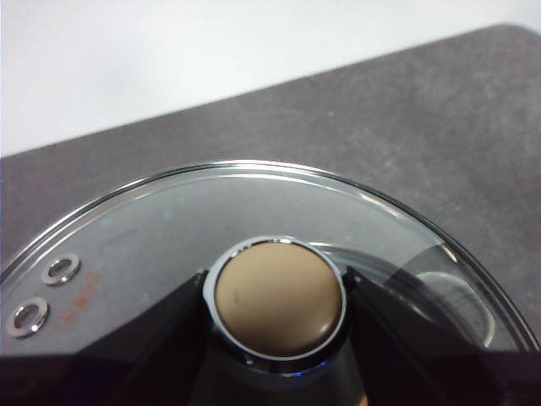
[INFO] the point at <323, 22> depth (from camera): 683 millimeters.
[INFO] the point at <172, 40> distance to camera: 589 millimeters.
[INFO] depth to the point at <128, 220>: 185 millimeters.
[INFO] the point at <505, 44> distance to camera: 828 millimeters.
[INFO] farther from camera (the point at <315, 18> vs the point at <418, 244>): The point at <315, 18>.
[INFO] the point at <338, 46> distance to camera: 736 millimeters.
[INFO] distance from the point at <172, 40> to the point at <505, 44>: 700 millimeters.
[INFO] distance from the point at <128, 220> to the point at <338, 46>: 659 millimeters.
